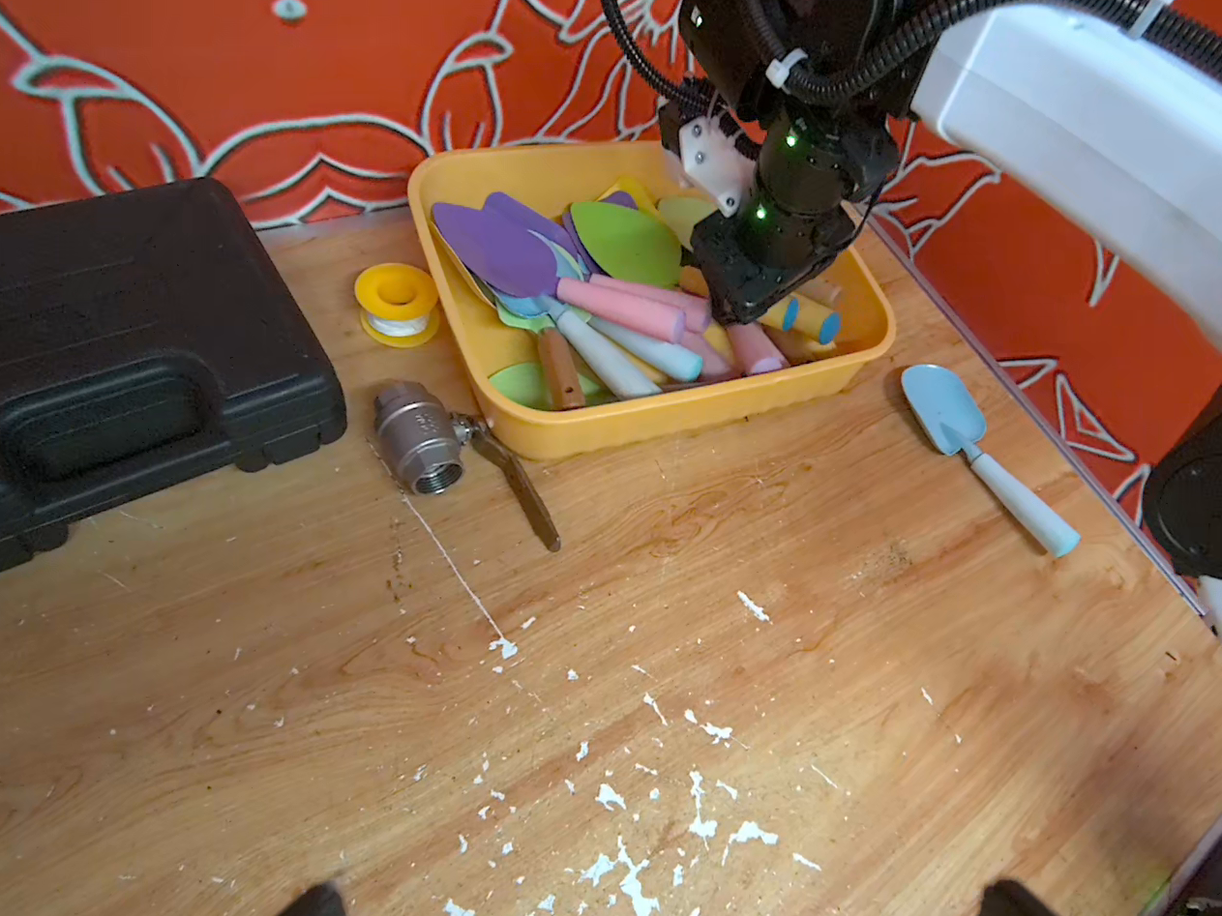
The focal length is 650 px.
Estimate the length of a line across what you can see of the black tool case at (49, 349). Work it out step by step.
True size ≈ 18.7 cm
Endpoints: (9, 214), (98, 511)
Size in pixels = √((98 − 9)² + (511 − 214)²) = 310 px
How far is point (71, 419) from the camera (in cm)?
35.8
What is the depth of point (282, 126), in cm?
48.5
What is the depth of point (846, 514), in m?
0.53
